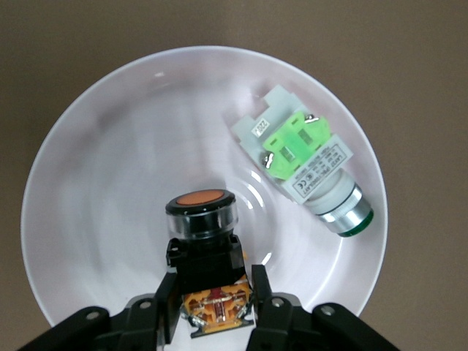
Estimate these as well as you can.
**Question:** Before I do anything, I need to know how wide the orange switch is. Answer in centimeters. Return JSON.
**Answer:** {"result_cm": 3.5}

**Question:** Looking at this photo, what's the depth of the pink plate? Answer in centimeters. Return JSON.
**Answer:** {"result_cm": 14.0}

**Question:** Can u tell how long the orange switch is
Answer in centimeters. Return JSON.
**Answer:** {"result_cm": 6.9}

